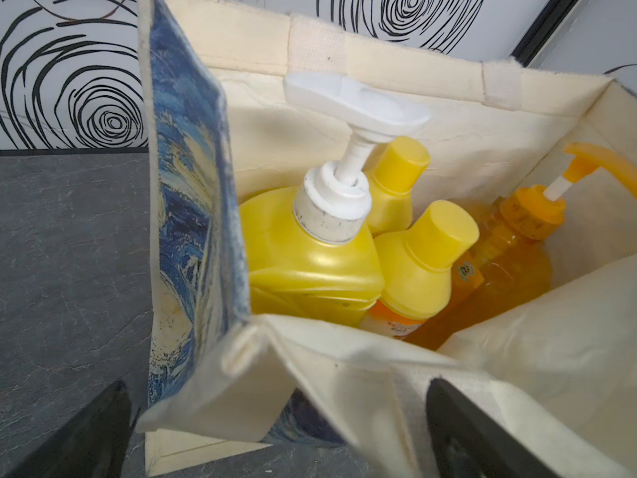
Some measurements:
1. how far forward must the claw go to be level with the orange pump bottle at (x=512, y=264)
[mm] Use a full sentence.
The fingertips would draw level with the orange pump bottle at (x=512, y=264) after a forward move of 135 mm.
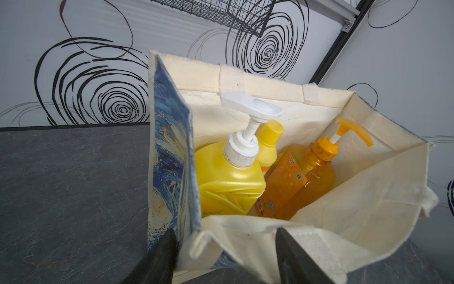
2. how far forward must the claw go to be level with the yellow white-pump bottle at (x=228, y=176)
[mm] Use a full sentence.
The fingertips would draw level with the yellow white-pump bottle at (x=228, y=176) after a forward move of 71 mm.
